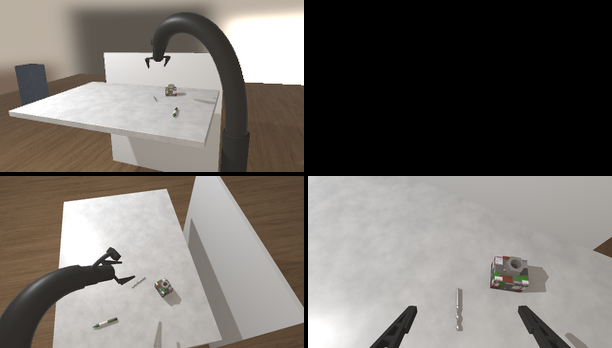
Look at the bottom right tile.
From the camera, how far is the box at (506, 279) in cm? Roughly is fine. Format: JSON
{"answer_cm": 29}
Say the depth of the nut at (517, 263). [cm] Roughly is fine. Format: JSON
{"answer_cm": 30}
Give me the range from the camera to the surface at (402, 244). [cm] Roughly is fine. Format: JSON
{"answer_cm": 38}
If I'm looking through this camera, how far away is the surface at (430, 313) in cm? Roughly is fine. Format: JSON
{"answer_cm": 30}
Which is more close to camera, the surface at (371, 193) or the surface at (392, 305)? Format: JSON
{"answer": "surface at (392, 305)"}
